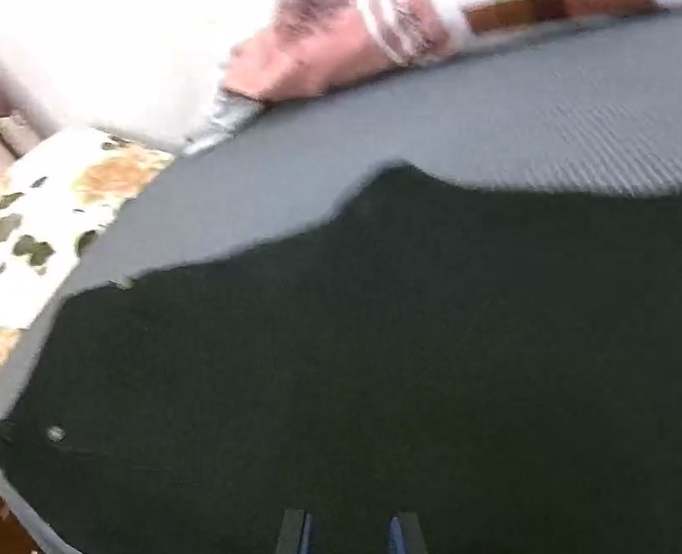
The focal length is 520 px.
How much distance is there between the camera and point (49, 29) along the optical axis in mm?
853

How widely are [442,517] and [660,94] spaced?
10.82 inches

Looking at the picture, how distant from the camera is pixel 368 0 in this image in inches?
17.78

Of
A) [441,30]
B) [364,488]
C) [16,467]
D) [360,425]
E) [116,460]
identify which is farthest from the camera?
[441,30]

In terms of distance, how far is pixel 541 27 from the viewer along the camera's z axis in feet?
1.27

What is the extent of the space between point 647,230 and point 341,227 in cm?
14.3

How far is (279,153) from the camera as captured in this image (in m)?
0.50

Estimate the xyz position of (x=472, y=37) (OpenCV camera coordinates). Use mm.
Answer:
(113, -218, 417)

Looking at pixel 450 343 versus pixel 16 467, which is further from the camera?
pixel 16 467

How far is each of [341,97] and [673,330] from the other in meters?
0.48

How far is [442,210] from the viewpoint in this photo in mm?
222

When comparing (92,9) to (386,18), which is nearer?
(386,18)

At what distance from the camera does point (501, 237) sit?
0.19 m

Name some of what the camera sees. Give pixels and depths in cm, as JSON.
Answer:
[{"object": "pants", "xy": [516, 395], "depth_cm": 14.3}, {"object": "floral sheet", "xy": [28, 226], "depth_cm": 74.5}, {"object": "cover", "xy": [642, 91], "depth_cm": 26.8}]

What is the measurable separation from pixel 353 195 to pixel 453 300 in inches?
4.39

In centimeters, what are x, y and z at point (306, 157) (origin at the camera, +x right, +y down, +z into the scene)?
(-3.0, -10.7, 45.2)

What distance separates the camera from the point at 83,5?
78.4 centimetres

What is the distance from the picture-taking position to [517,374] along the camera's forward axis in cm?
14.7
